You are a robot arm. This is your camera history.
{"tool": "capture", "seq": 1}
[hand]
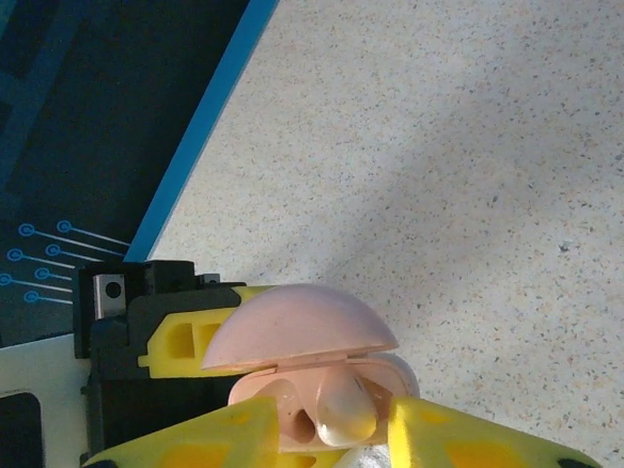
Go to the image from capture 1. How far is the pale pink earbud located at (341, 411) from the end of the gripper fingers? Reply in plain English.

Something like 3 millimetres.

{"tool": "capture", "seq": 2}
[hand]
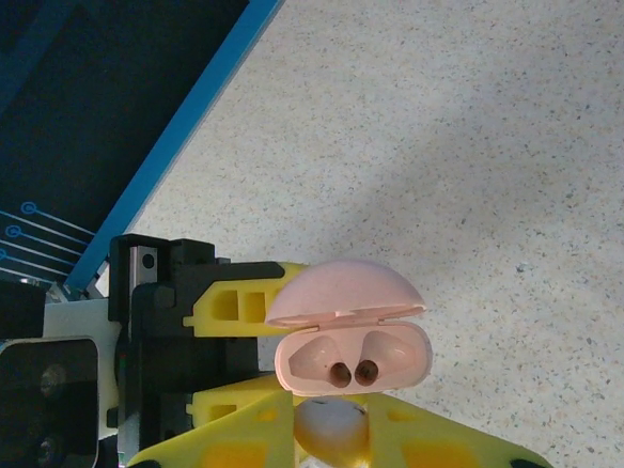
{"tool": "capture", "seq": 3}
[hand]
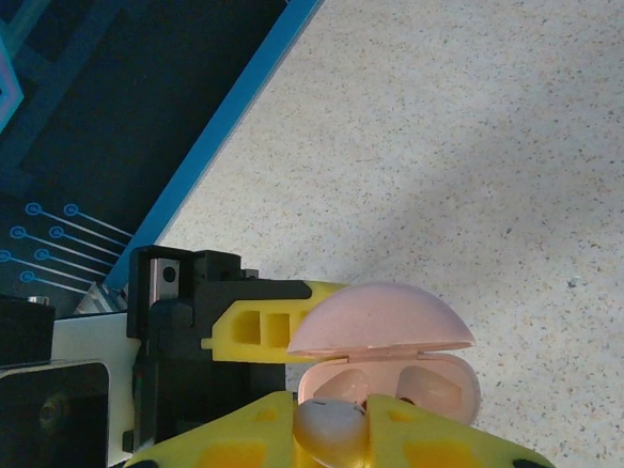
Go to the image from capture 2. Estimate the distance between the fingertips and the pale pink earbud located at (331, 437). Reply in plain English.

roughly 11 millimetres

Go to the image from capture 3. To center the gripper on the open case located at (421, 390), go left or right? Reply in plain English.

My answer: right.

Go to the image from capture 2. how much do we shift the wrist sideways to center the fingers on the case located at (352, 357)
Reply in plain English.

Close to 6 millimetres to the right.

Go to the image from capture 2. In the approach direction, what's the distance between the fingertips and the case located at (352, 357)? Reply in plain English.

I'd say 33 millimetres.

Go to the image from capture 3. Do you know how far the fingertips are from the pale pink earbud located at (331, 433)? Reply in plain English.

It's 12 millimetres.

